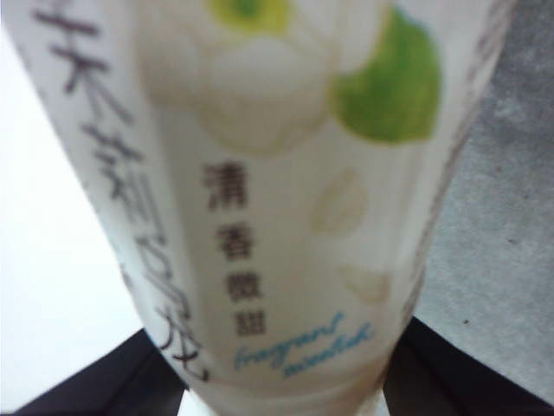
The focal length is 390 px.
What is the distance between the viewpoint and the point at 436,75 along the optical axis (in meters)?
0.050

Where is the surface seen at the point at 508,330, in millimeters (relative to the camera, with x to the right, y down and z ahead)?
(136, 74, 239)

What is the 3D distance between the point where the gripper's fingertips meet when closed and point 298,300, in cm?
6.9

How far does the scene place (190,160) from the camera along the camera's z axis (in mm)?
45

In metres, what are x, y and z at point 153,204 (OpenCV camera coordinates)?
(-0.016, -0.001, 0.048)

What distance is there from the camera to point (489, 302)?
0.791 ft

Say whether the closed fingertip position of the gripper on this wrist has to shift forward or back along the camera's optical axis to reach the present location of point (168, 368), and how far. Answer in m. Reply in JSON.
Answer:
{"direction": "back", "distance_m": 0.029}

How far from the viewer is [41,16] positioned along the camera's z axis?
4.0cm

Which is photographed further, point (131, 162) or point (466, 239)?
point (466, 239)

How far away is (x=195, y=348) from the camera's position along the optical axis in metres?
0.064

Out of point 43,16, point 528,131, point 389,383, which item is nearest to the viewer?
point 43,16

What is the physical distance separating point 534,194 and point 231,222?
0.198 m

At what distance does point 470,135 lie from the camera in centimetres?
20.8

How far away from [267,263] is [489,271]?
22.0 centimetres

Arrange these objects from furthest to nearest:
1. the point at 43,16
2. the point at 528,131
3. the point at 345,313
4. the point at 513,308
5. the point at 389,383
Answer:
the point at 513,308, the point at 528,131, the point at 389,383, the point at 345,313, the point at 43,16

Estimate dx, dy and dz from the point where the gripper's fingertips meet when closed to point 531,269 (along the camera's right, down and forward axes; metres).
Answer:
(0.133, 0.004, 0.091)

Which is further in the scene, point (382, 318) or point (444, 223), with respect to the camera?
point (444, 223)

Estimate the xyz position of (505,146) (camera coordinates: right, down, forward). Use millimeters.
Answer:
(111, -31, 197)

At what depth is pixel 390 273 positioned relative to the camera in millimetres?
63

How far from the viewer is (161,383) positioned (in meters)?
0.091

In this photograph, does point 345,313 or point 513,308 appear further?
point 513,308

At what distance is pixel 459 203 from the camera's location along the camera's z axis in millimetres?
228

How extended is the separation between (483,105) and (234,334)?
189mm

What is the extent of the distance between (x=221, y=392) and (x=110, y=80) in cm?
5.2

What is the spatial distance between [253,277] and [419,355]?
0.163ft

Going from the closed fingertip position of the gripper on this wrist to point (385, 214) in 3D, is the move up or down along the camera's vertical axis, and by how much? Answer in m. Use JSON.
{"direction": "up", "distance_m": 0.029}

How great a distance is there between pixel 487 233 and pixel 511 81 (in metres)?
0.084
